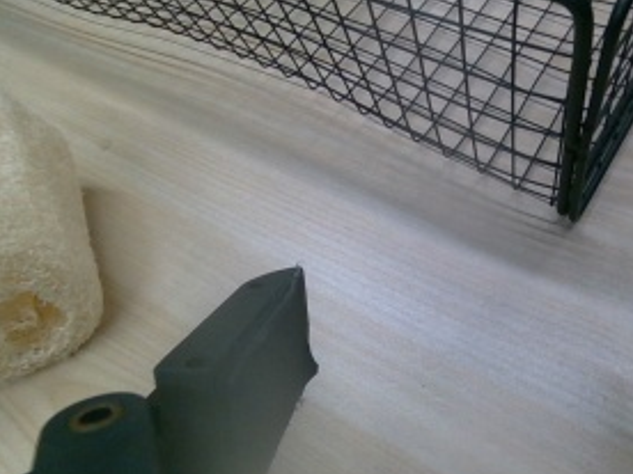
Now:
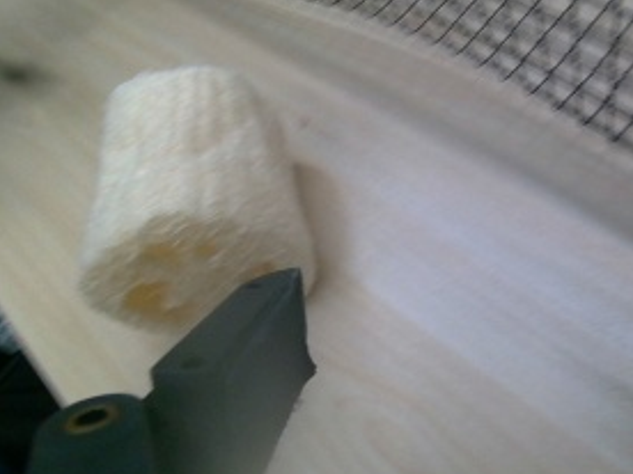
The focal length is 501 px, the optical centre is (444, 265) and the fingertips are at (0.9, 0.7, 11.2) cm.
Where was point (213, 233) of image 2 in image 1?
out of view
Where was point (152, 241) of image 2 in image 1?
out of view
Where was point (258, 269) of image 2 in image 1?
[20, 299]
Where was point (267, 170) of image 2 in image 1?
[25, 188]
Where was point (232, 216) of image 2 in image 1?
out of view
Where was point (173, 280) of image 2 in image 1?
out of view
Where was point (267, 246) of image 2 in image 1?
[18, 271]
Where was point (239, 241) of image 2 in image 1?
out of view
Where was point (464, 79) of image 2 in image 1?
[276, 90]
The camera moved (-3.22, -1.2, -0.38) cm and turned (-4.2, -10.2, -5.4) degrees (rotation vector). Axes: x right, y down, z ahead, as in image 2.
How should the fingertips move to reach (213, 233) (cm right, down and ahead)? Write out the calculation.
Match in image 1: out of view, so can't triangulate
Depth by eye ≈ 13.9 cm
Right of the camera = (x - centre x) × depth / focal length = (213 - 444) × 13.9 / 501 = -6.4 cm
Down from the camera = (y - centre y) × depth / focal length = (233 - 265) × 13.9 / 501 = -0.9 cm
Offset = (right, down, depth) - fingertips = (-6.4, -0.9, 13.9) - (0.9, 0.7, 11.2) = (-7.3, -1.6, 2.7) cm
Between the fingers? no
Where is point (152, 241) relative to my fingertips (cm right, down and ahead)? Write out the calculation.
Match in image 1: out of view, so can't triangulate
Depth by eye ≈ 13.4 cm
Right of the camera = (x - centre x) × depth / focal length = (152 - 444) × 13.4 / 501 = -7.8 cm
Down from the camera = (y - centre y) × depth / focal length = (241 - 265) × 13.4 / 501 = -0.6 cm
Offset = (right, down, depth) - fingertips = (-7.8, -0.6, 13.4) - (0.9, 0.7, 11.2) = (-8.7, -1.3, 2.2) cm
Between the fingers? no
